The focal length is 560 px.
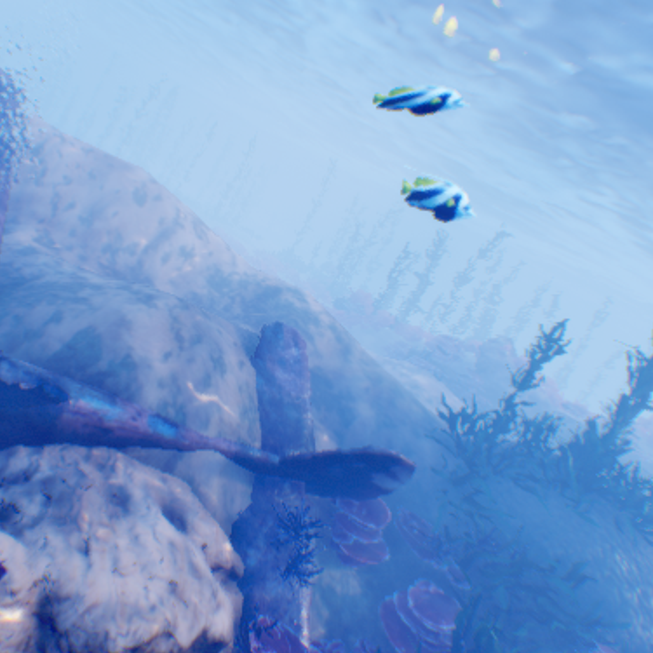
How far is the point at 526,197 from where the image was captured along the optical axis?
42.2 metres

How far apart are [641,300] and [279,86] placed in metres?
43.2

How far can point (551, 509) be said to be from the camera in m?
11.2

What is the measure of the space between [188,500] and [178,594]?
59.2 inches

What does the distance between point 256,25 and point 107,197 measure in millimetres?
26286

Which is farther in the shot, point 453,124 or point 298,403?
point 453,124

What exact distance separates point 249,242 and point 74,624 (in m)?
40.9

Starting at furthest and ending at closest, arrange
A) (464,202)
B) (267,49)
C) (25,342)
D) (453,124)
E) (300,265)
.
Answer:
(300,265)
(267,49)
(453,124)
(25,342)
(464,202)

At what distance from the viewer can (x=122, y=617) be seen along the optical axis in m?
4.66

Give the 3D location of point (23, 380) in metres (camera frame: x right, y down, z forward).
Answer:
(-3.53, 0.62, 6.09)

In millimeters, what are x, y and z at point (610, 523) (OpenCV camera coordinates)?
(5223, 3666, 11446)

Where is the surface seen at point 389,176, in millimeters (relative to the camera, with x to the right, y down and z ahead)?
(7136, -18387, 68472)

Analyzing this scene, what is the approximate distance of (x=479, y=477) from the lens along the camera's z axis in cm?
1081

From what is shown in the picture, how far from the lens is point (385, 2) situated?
21.3m

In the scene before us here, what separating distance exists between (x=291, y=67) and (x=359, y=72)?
8.96 metres

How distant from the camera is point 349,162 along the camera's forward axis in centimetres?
7521

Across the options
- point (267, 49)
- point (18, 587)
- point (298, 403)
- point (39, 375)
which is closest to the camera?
point (18, 587)

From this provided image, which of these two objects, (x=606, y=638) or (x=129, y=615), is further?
(x=606, y=638)

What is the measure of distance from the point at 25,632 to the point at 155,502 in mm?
2118

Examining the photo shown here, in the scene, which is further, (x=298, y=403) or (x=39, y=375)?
(x=298, y=403)

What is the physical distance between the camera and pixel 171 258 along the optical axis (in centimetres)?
1199

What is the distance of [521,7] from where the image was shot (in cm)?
1727
